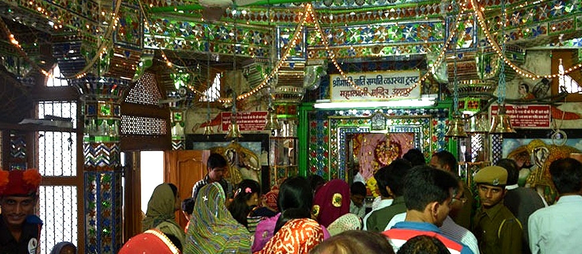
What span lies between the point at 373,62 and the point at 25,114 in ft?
16.1

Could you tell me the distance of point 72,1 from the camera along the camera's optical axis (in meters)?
5.83

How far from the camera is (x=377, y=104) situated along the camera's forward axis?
29.9 ft

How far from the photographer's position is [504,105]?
17.6 feet

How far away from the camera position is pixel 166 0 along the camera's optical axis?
741cm

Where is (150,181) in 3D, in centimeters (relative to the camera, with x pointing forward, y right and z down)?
(903, -214, 83)

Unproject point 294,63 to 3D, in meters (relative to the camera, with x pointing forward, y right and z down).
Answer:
(8.23, 0.05, -0.88)

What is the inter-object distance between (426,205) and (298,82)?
605 cm

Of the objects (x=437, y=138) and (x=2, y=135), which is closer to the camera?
(x=2, y=135)

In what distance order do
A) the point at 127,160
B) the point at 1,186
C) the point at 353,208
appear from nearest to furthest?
the point at 1,186 → the point at 353,208 → the point at 127,160

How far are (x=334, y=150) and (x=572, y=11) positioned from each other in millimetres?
4328

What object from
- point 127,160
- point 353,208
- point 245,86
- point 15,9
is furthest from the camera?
point 245,86

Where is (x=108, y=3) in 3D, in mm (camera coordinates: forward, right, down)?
(6426, -1973, -1336)

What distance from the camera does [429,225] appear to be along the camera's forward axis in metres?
2.39

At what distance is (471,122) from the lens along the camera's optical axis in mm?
8078

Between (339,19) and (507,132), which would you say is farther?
(339,19)

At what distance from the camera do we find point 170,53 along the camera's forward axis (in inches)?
313

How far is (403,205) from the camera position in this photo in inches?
141

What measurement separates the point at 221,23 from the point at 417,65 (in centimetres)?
296

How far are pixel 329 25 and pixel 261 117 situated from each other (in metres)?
2.04

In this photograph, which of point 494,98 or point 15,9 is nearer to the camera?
point 15,9

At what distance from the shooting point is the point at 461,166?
819 cm

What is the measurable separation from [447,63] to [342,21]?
154cm
